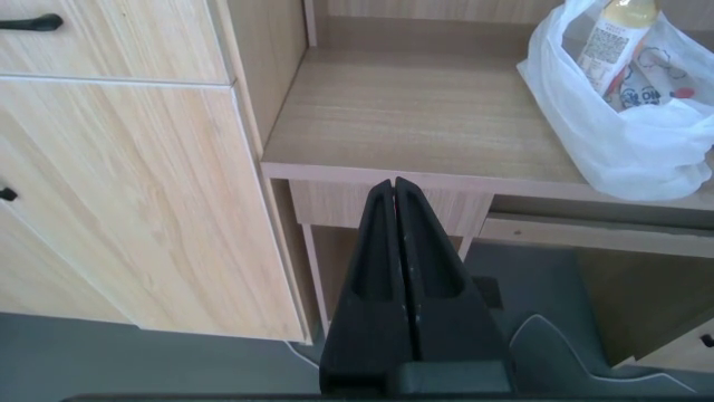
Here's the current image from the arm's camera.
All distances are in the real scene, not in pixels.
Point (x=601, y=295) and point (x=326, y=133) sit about 103.7 centimetres from each other.
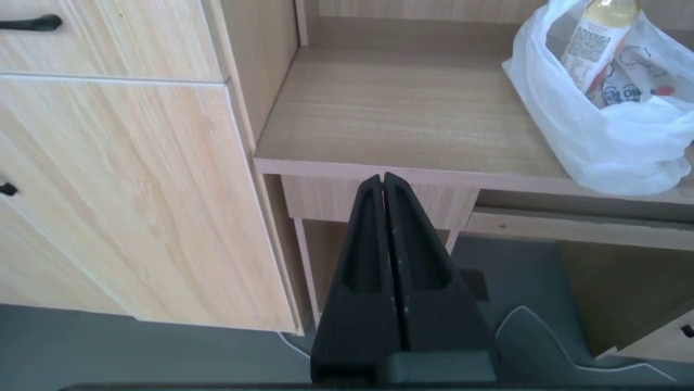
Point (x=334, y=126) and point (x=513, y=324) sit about 90.8 centimetres from each other.
